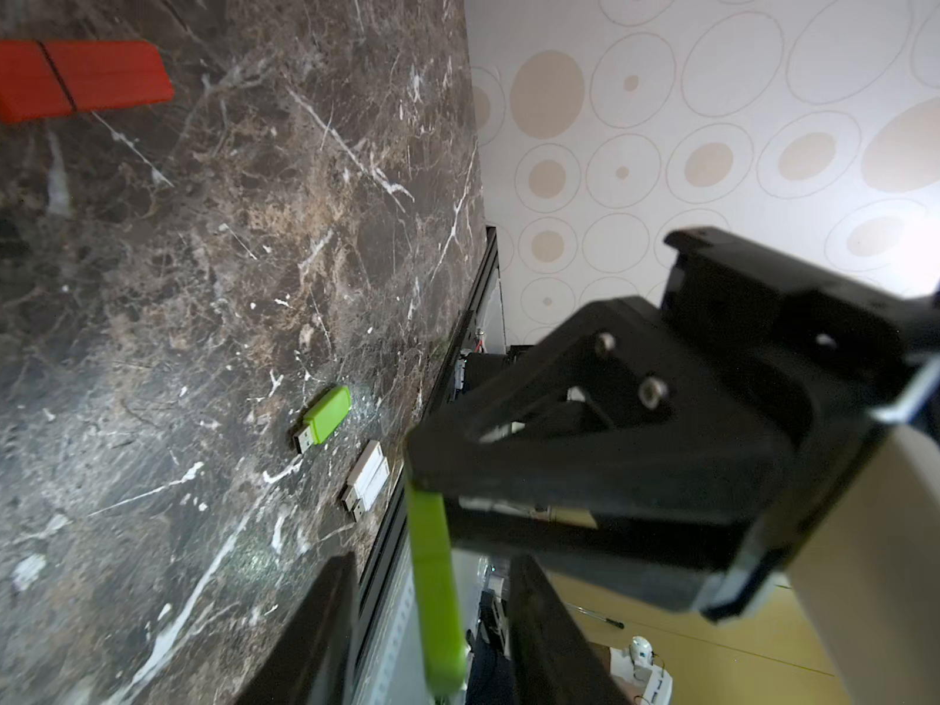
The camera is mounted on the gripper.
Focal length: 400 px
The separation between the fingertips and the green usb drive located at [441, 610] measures 0.7 inches.
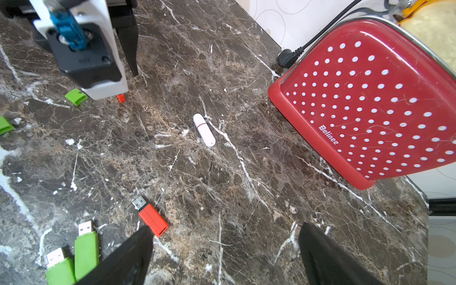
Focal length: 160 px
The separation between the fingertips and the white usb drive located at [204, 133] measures 7.4 inches.
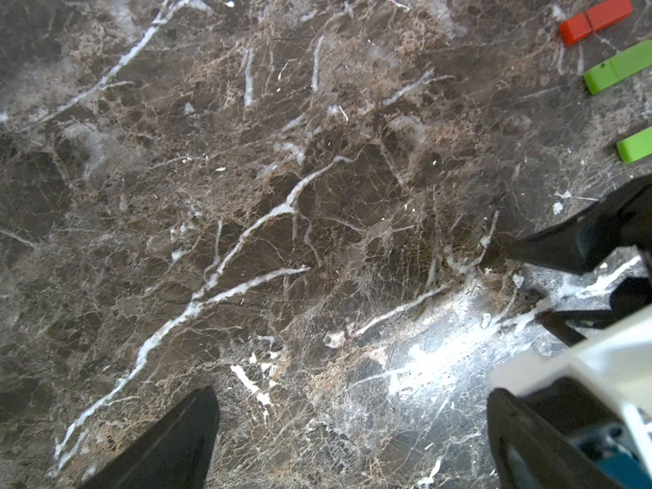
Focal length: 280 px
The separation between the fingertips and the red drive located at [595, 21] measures 12.4 inches.
